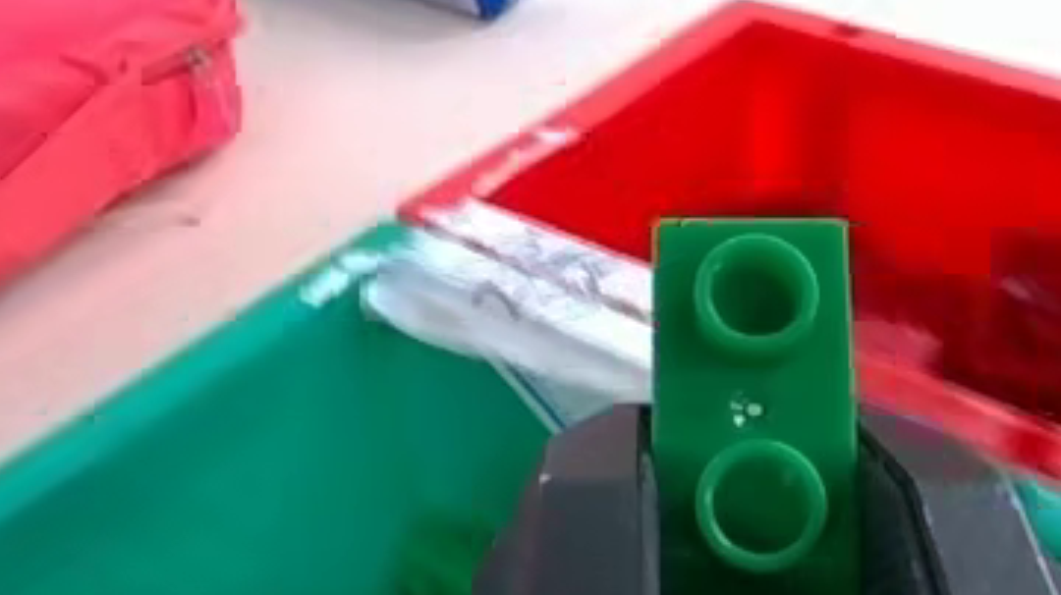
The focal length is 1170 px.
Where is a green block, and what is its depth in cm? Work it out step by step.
Location: (755, 381)
Edges: (652, 424), (856, 424)
Size in pixels = 856 − 652 = 204 px
True size ≈ 1.6 cm
Distance = focal length × true size ÷ size in pixels = 1170 × 1.6 ÷ 204 = 9.2 cm
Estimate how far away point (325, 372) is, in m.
0.200
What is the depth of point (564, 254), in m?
0.201
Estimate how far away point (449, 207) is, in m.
0.215
